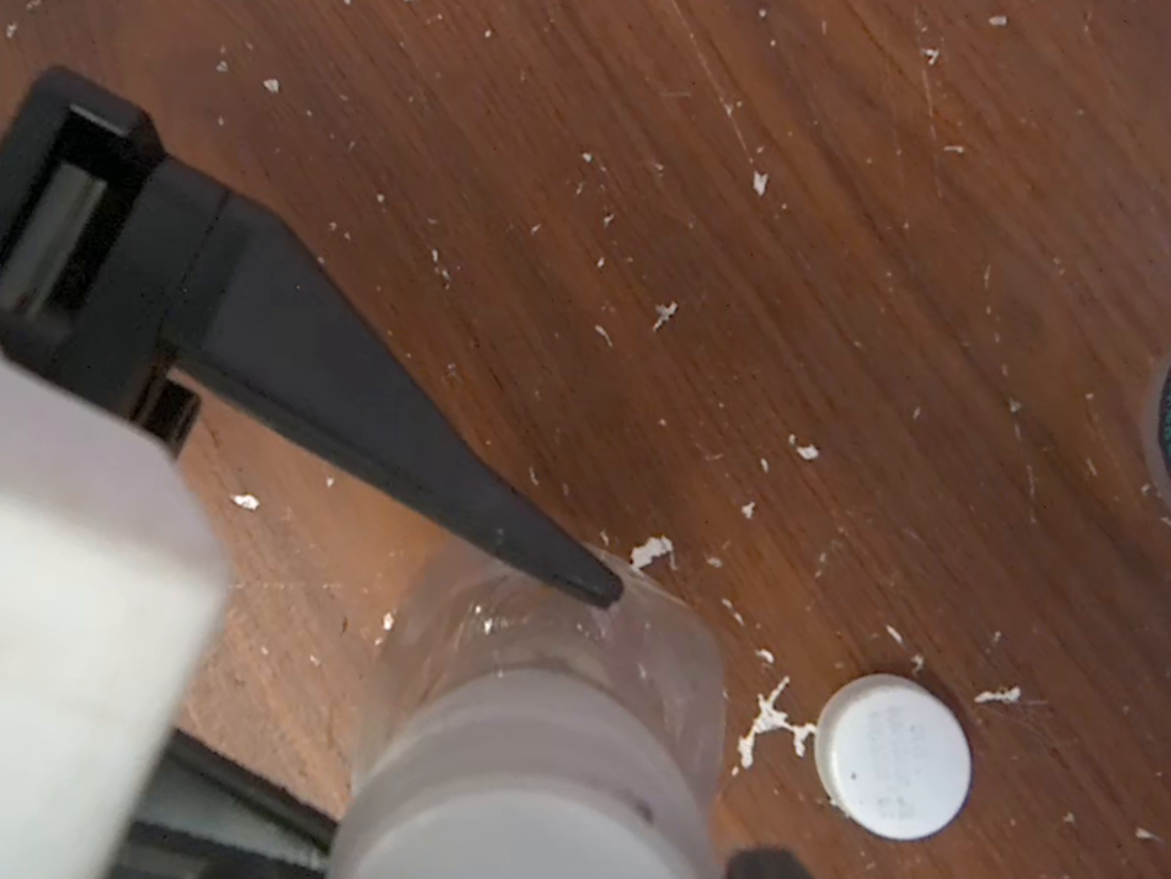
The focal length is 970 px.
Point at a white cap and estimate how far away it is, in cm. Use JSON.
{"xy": [889, 744], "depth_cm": 27.8}
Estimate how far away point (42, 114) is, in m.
0.125
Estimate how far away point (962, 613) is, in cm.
29.4
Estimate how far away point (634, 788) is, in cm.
10.0
